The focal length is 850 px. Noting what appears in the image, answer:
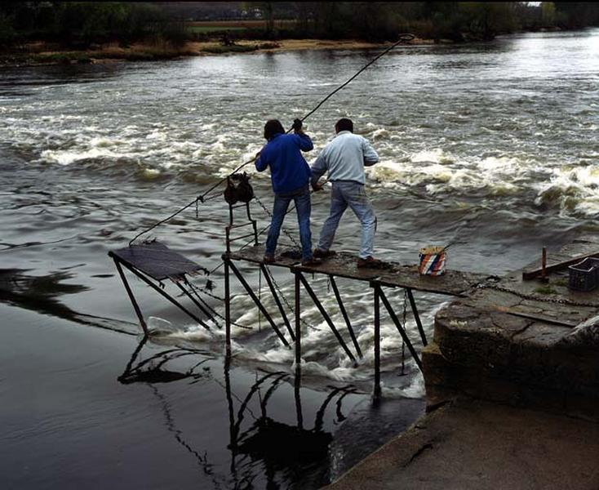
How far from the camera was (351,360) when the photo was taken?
10.3 m

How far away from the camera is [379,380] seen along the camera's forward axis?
937 cm

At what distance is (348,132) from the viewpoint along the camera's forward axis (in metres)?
9.21

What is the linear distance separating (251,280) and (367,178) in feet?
25.1

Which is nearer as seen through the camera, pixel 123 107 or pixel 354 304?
pixel 354 304

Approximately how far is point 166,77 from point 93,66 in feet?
42.9

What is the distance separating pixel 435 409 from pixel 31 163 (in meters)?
20.5

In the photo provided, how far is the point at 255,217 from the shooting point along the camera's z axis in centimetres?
1823

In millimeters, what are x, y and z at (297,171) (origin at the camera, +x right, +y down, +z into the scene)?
(-22, -804, 9227)

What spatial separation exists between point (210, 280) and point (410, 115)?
1716cm

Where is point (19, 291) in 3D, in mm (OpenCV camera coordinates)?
(-4390, 724, 13320)

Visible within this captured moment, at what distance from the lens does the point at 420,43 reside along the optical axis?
79.1m

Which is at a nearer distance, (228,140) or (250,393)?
(250,393)

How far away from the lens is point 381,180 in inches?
801

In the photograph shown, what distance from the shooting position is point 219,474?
7691 mm

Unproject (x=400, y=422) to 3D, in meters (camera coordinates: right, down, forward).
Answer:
(0.99, 1.74, 8.33)

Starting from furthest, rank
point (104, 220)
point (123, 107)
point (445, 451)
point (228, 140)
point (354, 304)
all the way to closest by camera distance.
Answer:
1. point (123, 107)
2. point (228, 140)
3. point (104, 220)
4. point (354, 304)
5. point (445, 451)

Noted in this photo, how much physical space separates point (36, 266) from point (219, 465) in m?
8.07

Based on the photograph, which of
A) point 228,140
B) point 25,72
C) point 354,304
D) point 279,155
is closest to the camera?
point 279,155

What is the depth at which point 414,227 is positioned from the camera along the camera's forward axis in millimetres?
17016

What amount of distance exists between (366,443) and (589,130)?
18841 mm

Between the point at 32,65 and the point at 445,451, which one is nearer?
the point at 445,451

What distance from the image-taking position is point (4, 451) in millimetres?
8102
